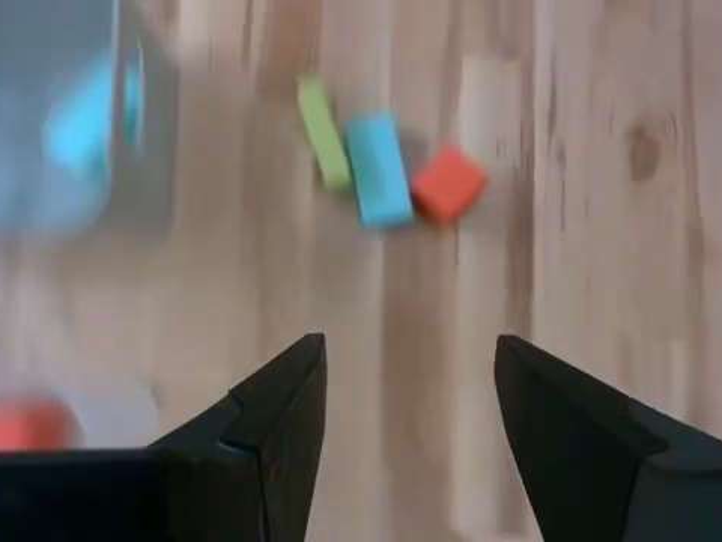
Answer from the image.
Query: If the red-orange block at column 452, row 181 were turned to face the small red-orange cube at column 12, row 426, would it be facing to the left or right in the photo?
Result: left
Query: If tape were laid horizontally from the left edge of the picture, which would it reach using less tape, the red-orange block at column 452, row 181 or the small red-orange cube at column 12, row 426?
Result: the small red-orange cube
